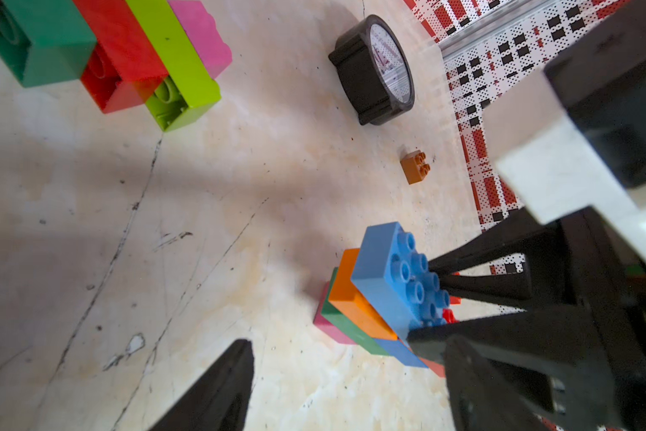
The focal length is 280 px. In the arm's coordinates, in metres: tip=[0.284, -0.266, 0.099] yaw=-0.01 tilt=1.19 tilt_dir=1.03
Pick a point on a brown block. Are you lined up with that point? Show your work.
Brown block: at (415, 167)
Going straight down, the gripper lands at: (212, 349)
Error right in the picture: about 0.214 m
Error up in the picture: about 0.189 m
Picture right, in the arm's axes = (cos(yaw), sin(yaw)) = (cos(-0.01), sin(-0.01)) = (1.000, -0.010)
Picture up, in the arm's axes = (-sin(yaw), cos(yaw)) = (0.010, 1.000)
Move = error right * picture right + error up * picture up = 0.214 * (1.000, -0.010) + 0.189 * (0.010, 1.000) = (0.216, 0.187) m
Target = tip + move = (0.284, -0.266) + (0.216, 0.187) = (0.500, -0.079) m
Distance to move = sqrt(0.216^2 + 0.187^2) = 0.286 m
Lined up (within 0.02 m)? 0.286 >= 0.02, so no
